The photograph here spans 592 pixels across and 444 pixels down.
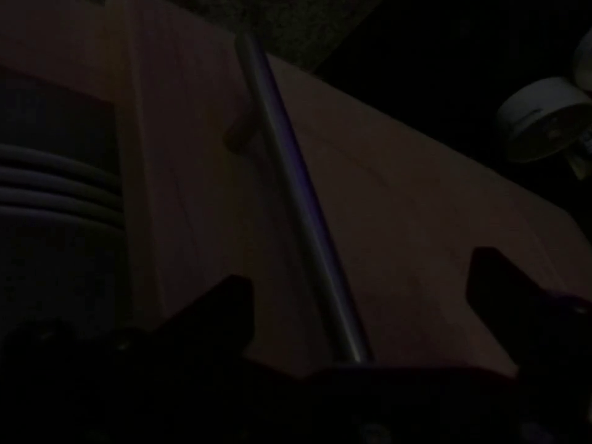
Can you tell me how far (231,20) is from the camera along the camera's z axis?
2.860 feet

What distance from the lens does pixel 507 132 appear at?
113.6 centimetres

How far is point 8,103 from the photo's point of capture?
16.6 cm

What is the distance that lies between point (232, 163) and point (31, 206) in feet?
0.26

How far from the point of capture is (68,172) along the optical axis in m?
0.18

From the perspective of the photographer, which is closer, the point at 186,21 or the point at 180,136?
the point at 180,136

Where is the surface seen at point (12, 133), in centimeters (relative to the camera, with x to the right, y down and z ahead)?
(-11.4, -3.6, 17.4)

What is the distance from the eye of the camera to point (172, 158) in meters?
0.17

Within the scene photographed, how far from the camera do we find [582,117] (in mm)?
1121

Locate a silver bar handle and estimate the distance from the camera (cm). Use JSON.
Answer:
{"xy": [293, 178], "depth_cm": 16.2}

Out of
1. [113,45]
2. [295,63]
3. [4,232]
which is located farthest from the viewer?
[295,63]

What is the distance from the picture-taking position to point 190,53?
0.21 metres

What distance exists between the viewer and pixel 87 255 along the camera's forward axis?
0.630ft

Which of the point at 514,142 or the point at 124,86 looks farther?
the point at 514,142

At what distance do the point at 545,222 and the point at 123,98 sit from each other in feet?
1.53

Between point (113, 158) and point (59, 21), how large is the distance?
60 mm

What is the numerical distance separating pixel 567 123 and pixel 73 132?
1222 mm

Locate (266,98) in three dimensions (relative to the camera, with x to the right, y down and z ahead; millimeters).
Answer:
(-12, -49, 179)
